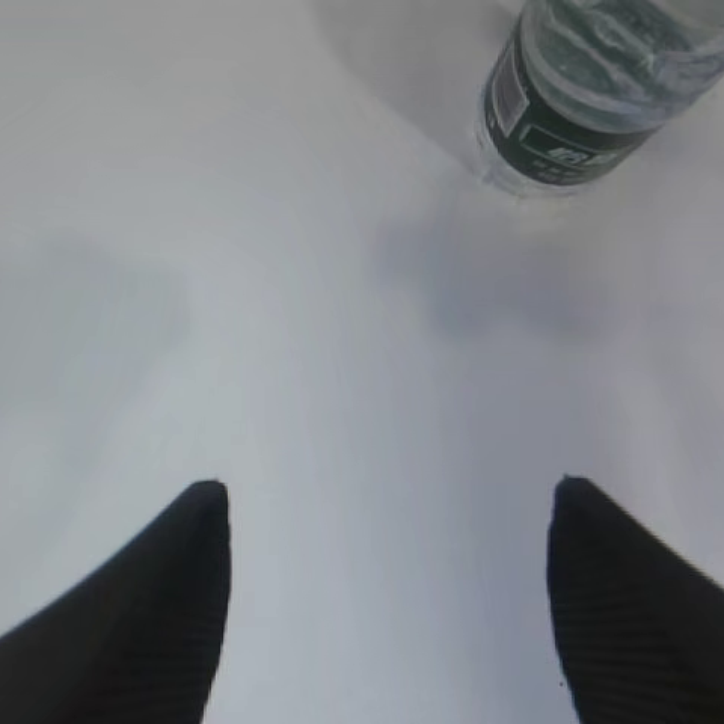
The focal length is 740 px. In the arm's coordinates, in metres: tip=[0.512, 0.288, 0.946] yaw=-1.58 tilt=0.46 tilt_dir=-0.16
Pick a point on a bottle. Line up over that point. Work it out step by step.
Bottle: pixel (592, 74)
Spot straight below the gripper: (351, 458)
Offset right in the picture ≈ 0.058 m
Offset up in the picture ≈ 0.107 m
Picture right, in the arm's axes = (cos(yaw), sin(yaw)) = (cos(-1.58), sin(-1.58)) = (-0.009, -1.000)
Picture up, in the arm's axes = (-sin(yaw), cos(yaw)) = (1.000, -0.009)
Move = offset right × picture right + offset up × picture up = 0.058 × (-0.009, -1.000) + 0.107 × (1.000, -0.009) = (0.106, -0.059) m
Target = tip + move = (0.512, 0.288) + (0.106, -0.059) = (0.618, 0.229) m
Distance to move = √(0.106² + (-0.059)²) = 0.121 m
Already lined up (within 0.02 m)? 0.121 ≥ 0.02, so no
